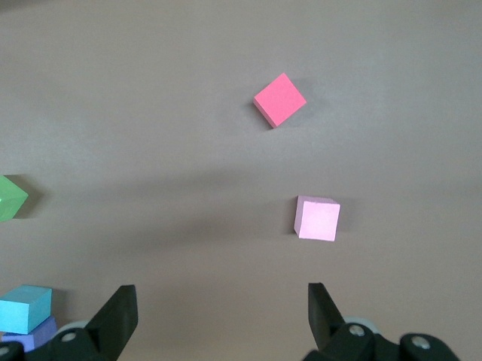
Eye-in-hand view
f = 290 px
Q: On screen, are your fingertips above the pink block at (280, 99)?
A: no
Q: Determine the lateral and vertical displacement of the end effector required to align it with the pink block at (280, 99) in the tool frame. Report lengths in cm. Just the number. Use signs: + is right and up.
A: [7.3, 15.3]
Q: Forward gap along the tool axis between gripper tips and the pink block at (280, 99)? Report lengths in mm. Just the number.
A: 310
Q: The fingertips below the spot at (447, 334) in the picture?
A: no
